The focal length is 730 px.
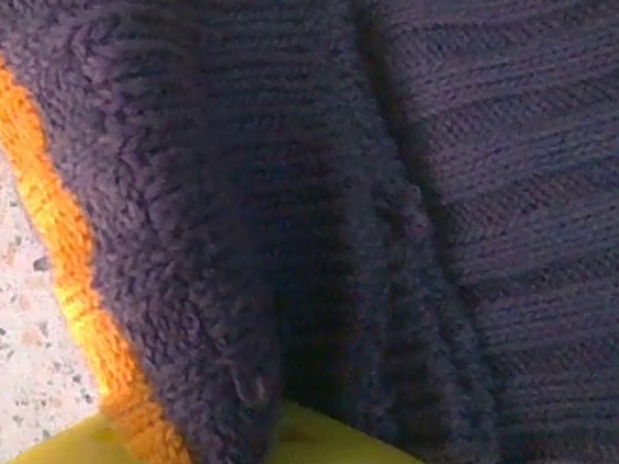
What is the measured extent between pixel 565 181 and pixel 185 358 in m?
0.051

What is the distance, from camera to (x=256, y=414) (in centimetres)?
6.8

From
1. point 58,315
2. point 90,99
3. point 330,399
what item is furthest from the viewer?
point 58,315

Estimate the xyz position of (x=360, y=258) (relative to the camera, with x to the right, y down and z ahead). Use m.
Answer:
(0.006, 0.003, 0.090)

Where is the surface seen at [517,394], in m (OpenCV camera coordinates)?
(0.025, 0.019, 0.094)

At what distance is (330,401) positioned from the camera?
0.089 metres

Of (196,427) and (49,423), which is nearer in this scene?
(196,427)

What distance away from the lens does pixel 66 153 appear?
65mm

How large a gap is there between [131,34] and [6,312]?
8.3 centimetres

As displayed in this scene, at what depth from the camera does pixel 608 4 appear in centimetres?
9.0

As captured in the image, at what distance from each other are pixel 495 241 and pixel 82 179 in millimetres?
52

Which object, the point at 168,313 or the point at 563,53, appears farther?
the point at 563,53

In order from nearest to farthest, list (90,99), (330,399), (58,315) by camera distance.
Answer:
(90,99) → (330,399) → (58,315)

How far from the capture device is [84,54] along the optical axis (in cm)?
6.4

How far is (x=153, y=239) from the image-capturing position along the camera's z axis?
0.212 ft

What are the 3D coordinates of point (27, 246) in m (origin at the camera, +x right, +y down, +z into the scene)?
(-0.051, 0.003, 0.128)

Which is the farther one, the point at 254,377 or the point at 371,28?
the point at 371,28

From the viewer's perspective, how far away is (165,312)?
0.065 meters

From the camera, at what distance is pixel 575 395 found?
92 mm

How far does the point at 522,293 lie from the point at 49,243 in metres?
0.056

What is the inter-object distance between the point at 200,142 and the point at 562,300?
4.8 cm

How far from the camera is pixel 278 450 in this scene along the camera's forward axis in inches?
3.05

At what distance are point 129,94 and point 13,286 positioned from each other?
0.078 m
